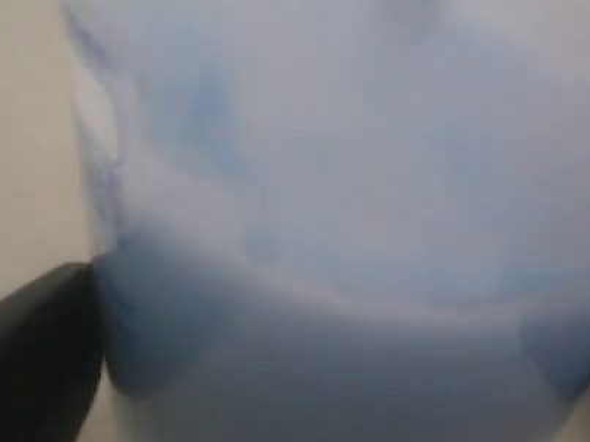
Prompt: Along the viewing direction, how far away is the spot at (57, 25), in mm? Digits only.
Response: 366

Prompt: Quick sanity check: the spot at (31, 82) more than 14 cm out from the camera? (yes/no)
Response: yes

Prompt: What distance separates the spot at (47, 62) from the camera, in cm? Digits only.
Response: 34.1

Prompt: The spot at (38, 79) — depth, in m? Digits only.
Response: 0.331

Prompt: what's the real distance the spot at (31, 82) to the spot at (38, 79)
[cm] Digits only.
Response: 0.4

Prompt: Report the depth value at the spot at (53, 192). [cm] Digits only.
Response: 27.7

